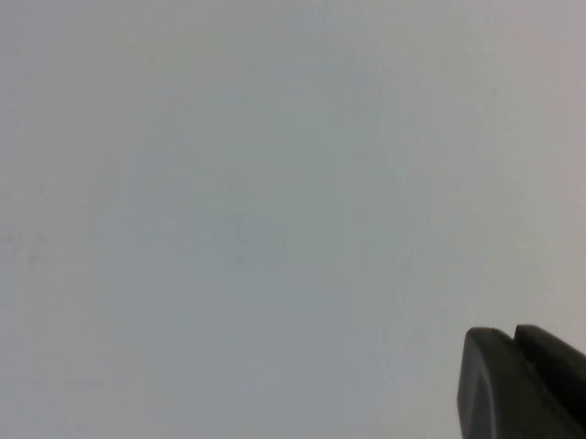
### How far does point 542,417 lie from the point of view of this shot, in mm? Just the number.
77

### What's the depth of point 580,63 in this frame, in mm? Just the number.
387

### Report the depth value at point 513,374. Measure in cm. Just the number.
8.9

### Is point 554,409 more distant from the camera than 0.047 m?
yes

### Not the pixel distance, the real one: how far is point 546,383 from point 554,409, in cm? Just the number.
1.1

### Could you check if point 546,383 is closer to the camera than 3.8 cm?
no

